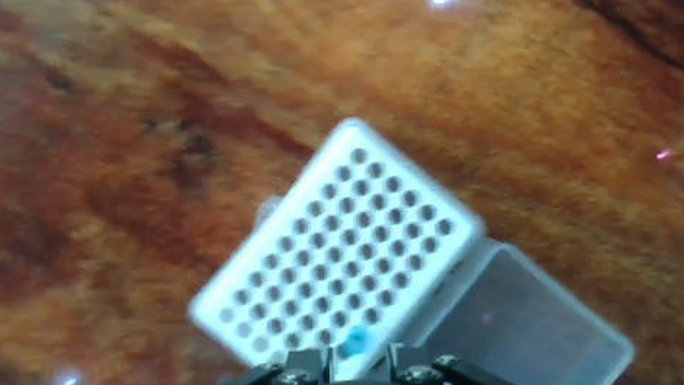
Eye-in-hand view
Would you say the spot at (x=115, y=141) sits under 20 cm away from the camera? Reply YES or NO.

NO.

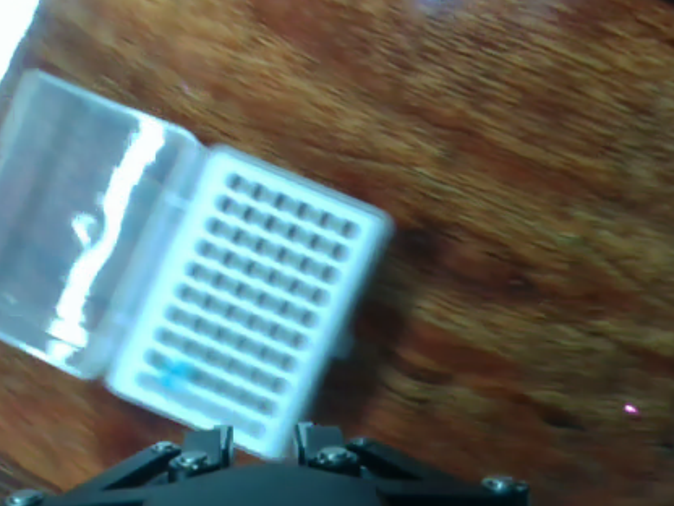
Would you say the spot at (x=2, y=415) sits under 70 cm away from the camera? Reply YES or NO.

YES.

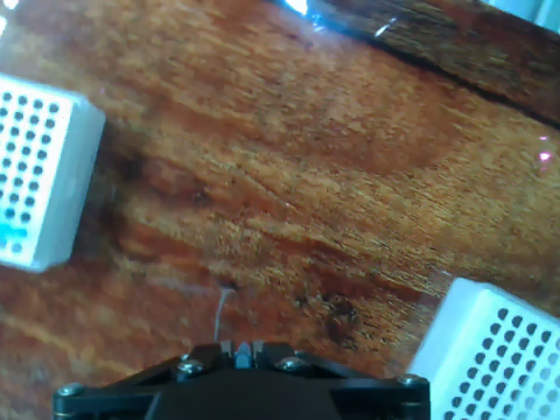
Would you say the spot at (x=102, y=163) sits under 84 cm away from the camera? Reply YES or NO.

YES.

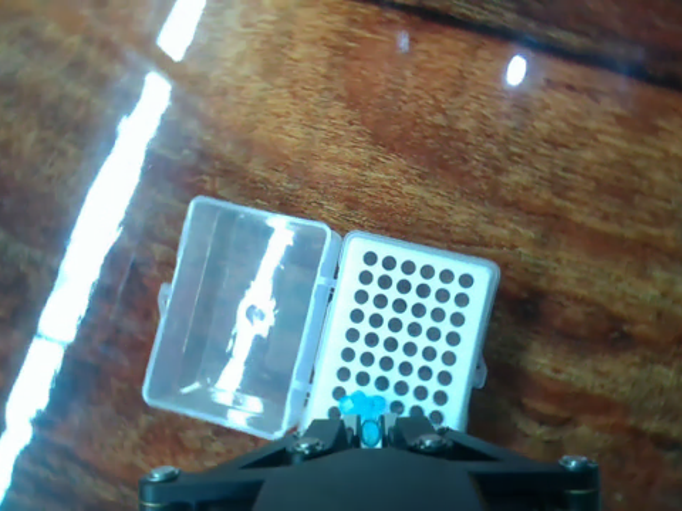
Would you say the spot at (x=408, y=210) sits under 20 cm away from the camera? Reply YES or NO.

NO.

